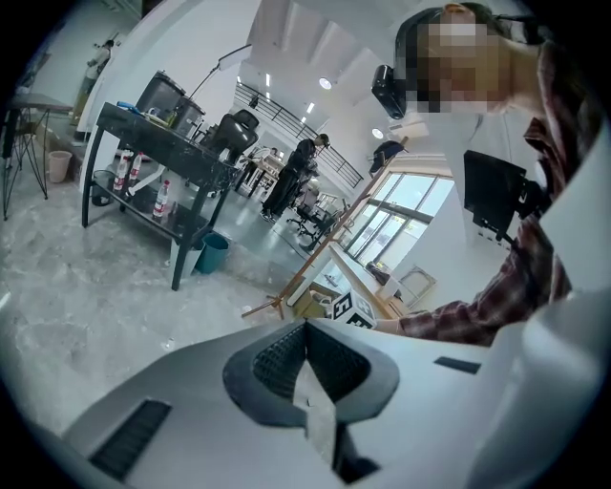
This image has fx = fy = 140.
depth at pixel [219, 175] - 0.6 metres
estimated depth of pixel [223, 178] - 0.6 metres
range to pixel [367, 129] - 4.8 metres
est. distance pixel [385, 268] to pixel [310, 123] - 6.3 metres
